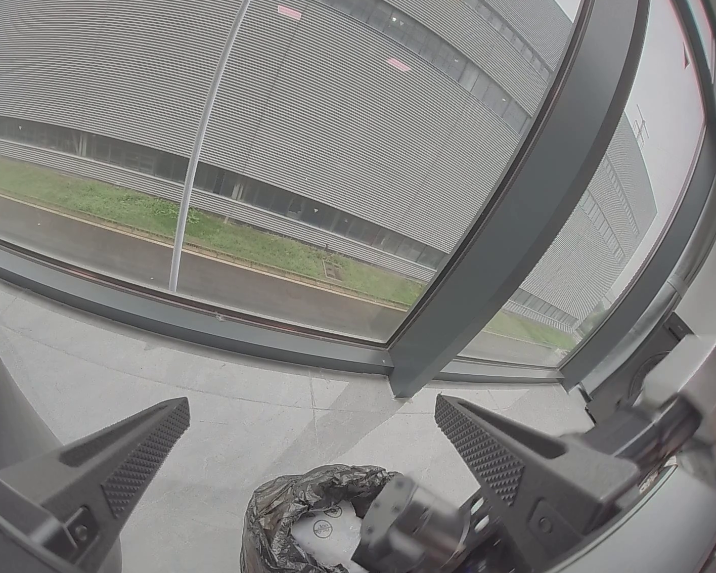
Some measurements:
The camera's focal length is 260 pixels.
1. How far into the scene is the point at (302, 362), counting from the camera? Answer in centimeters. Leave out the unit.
67.8
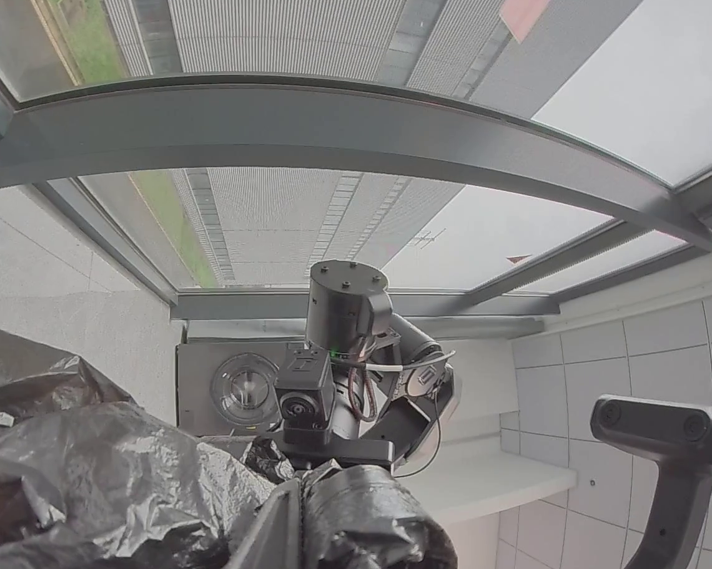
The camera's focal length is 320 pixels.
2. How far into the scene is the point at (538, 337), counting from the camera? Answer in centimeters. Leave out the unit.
269.8
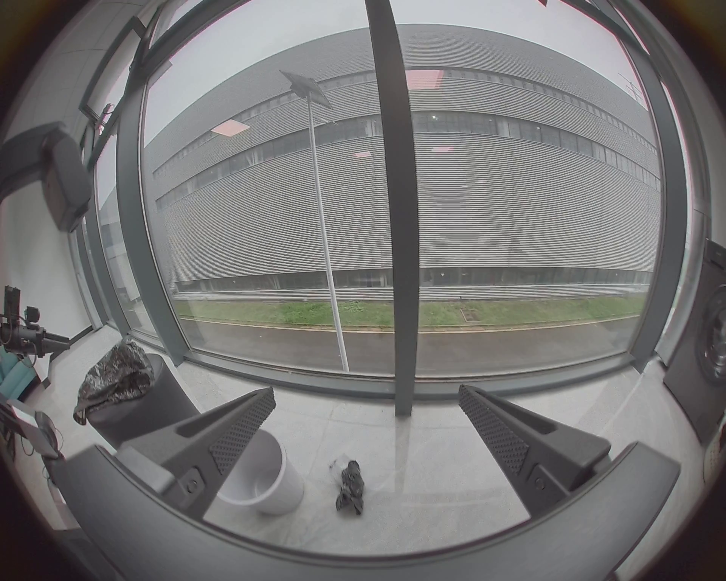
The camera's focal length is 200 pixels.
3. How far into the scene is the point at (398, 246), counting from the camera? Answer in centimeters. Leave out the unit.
46.8
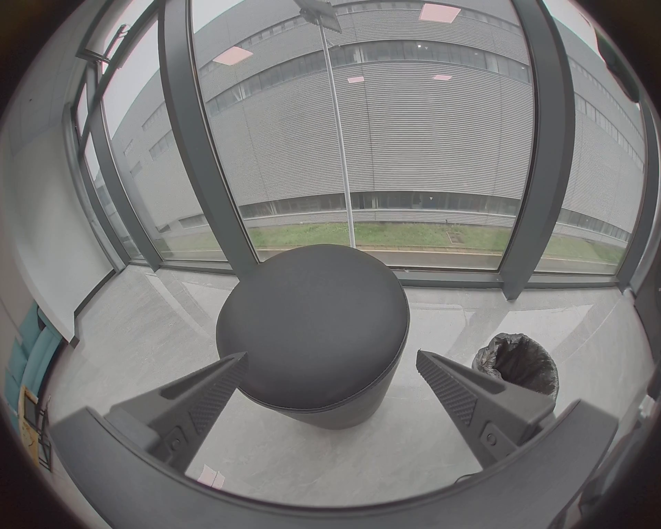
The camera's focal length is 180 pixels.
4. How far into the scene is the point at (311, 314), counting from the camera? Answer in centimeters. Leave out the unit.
24.1
